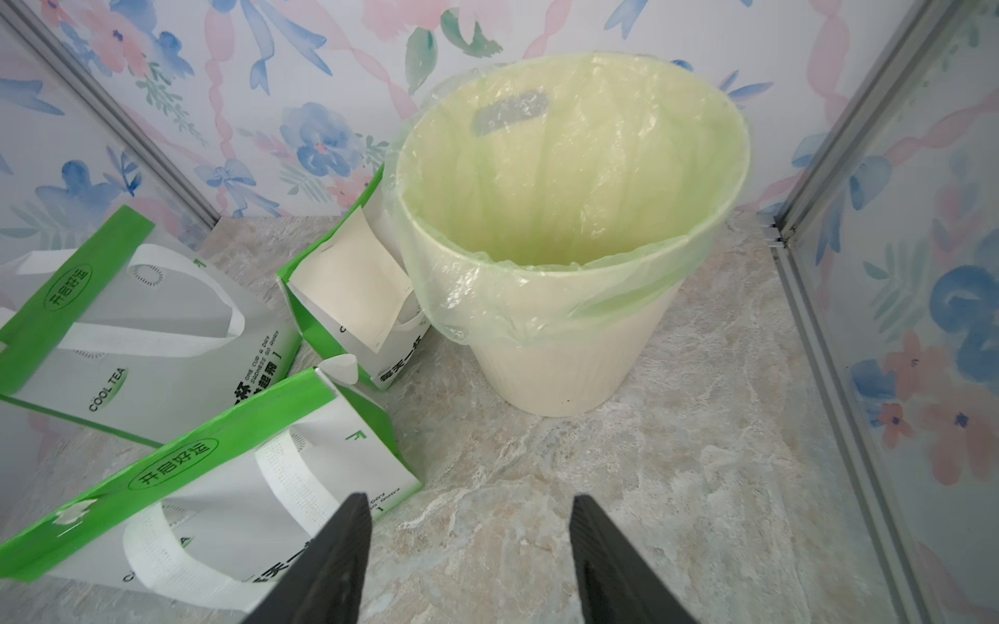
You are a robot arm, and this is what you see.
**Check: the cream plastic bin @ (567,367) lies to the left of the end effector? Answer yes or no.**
No

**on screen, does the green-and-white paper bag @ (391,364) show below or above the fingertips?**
Above

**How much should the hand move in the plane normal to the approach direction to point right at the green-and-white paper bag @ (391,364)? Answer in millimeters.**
119 mm to the left, 180 mm down

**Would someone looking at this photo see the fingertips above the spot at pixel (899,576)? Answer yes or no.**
Yes

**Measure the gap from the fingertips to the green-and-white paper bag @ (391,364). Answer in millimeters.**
393 mm

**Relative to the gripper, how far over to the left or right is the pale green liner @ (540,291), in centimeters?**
3.4 cm to the right

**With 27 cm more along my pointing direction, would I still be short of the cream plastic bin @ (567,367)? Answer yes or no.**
No

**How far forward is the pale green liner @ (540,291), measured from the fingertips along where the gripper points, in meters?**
0.117 m

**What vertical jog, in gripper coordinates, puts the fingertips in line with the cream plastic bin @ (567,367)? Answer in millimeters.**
99 mm down

